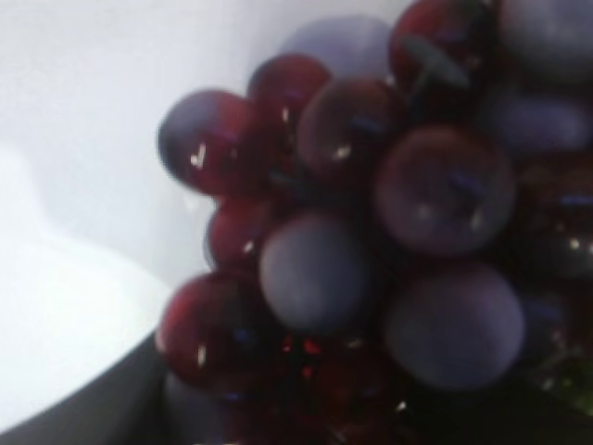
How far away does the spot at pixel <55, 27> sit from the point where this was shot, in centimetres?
10.0
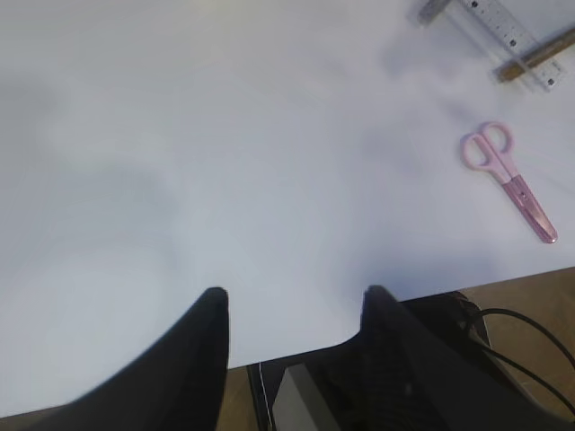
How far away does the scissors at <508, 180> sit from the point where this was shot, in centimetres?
40.4
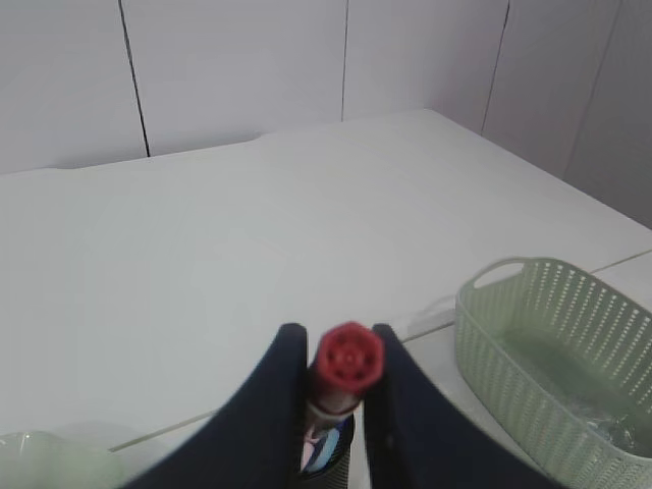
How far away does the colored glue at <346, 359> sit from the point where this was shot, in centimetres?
9.2
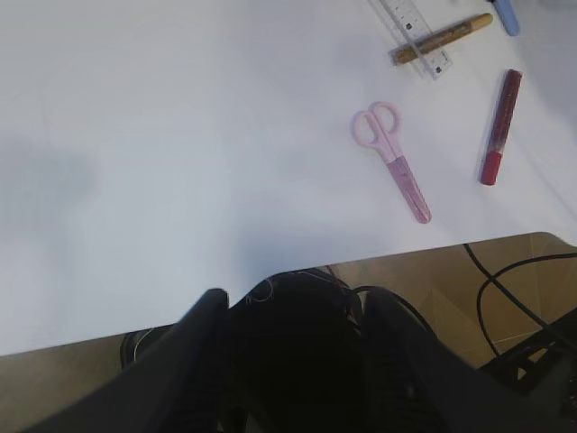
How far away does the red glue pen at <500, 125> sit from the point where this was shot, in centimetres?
46.3
